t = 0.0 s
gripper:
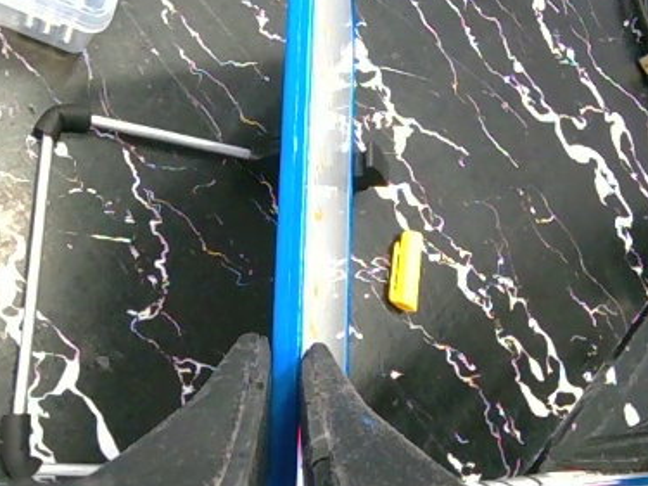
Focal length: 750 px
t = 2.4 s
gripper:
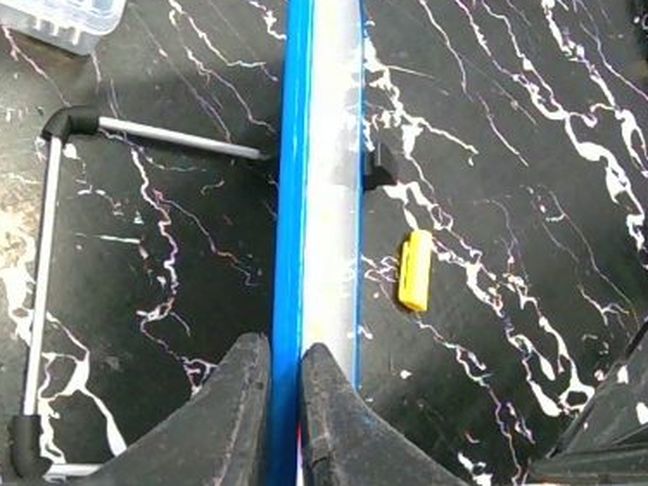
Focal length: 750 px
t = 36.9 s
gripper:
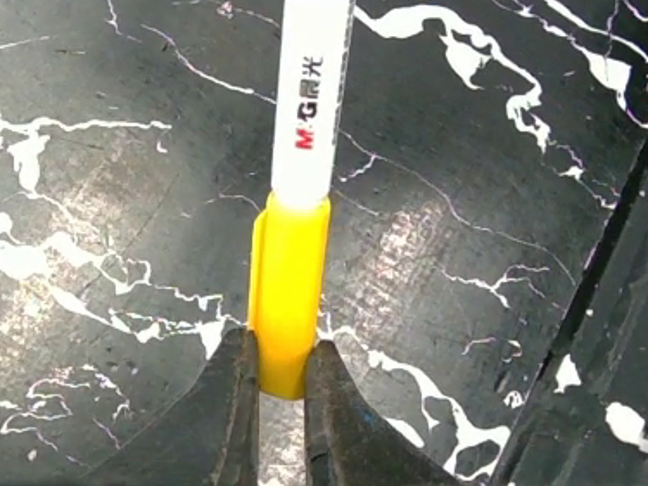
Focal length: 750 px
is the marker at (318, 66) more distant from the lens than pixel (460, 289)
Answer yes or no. No.
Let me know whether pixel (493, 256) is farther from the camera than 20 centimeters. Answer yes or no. Yes.
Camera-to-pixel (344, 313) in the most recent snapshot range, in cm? About 25.7 centimeters.
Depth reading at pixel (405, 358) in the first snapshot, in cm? About 39.2 centimeters.
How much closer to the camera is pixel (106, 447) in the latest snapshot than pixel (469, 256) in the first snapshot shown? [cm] 19.6 centimeters.
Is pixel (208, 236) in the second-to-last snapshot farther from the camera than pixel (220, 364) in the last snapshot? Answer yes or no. Yes.
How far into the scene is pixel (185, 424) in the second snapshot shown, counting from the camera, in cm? About 9.4 centimeters.
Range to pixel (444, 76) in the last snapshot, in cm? About 28.3 centimeters.
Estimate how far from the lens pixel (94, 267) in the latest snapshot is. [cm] About 23.9 centimeters.
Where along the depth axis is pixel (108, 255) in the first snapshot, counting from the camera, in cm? About 32.4 centimeters.
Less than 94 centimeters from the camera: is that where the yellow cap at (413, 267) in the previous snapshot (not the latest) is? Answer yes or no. Yes.
